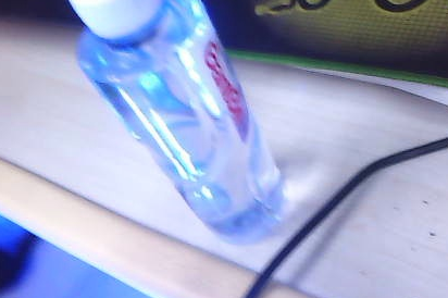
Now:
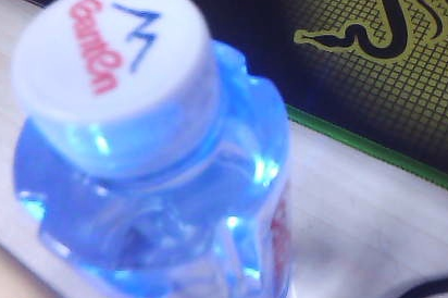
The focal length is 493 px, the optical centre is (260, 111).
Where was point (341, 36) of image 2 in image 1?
[287, 3]
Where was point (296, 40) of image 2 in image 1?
[257, 12]
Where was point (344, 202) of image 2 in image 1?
[320, 123]
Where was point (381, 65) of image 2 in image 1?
[314, 14]
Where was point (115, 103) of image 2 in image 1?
out of view
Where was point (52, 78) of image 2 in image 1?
out of view
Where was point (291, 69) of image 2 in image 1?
[255, 30]
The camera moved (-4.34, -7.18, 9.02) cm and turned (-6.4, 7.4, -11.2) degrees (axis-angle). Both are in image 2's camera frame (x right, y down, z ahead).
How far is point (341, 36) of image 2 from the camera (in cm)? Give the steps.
Match in image 1: (287, 3)
Lens distortion: small
Corrected for the turn = (287, 3) rotated by (6.4, -7.4, 11.2) degrees = (250, -55)
Parallax in x = 250 − 341 = -91 px
Pixels from centre = 250 − 260 = -10 px
Depth = (focal length × move right − pixels from centre × move ahead) / parallax = (493 × (-4.34) − (-10) × 9.02) / (-91) = (-2139.62 − (-90.2)) / (-91) = -2049.42 / (-91) = 22.5 cm
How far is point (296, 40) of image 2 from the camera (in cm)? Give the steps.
Match in image 1: (257, 12)
Lens distortion: small
Corrected for the turn = (257, 12) rotated by (6.4, -7.4, 11.2) degrees = (218, -52)
Parallax in y = -52 − 40 = -92 px
Pixels from centre = -52 − 111 = -163 px
Depth = (focal length × move down − pixels from centre × move ahead) / parallax = (493 × (-7.18) − (-163) × 9.02) / (-92) = (-3539.74 − (-1470.26)) / (-92) = -2069.48 / (-92) = 22.5 cm
